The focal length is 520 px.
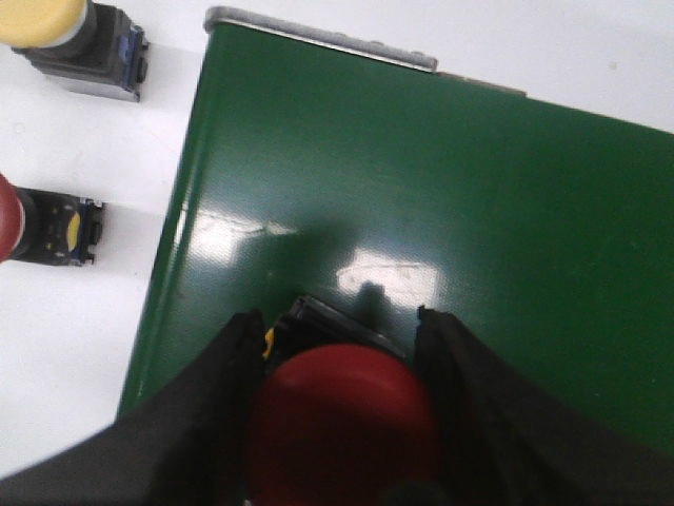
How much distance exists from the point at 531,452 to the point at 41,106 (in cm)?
24.8

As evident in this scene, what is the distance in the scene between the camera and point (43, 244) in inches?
7.76

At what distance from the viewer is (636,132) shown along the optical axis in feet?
0.593

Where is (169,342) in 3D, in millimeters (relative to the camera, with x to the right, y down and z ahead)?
(-55, 37, 169)

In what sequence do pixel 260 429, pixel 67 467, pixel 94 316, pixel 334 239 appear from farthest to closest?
pixel 94 316 > pixel 334 239 > pixel 260 429 > pixel 67 467

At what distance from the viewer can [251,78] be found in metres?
0.174

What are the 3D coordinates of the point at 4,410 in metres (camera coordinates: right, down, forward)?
(-0.148, 0.080, 0.231)

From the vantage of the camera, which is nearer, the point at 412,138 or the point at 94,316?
the point at 412,138

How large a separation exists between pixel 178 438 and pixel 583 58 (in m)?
0.256

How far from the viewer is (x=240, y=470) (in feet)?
0.334

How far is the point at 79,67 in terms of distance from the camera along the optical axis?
0.669 feet

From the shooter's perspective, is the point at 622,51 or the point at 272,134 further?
the point at 622,51

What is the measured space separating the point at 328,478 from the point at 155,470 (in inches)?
1.67

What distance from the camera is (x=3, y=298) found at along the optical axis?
23.3 cm

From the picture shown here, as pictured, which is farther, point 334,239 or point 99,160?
point 99,160

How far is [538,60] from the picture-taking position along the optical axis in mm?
252

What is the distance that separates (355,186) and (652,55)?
183 mm

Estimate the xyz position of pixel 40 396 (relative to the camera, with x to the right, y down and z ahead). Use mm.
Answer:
(-132, 74, 232)

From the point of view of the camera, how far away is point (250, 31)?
174 mm

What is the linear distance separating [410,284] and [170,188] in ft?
0.414

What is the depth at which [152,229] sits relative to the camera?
0.780 feet

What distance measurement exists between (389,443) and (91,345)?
0.598 ft

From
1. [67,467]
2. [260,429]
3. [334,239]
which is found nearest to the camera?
[67,467]
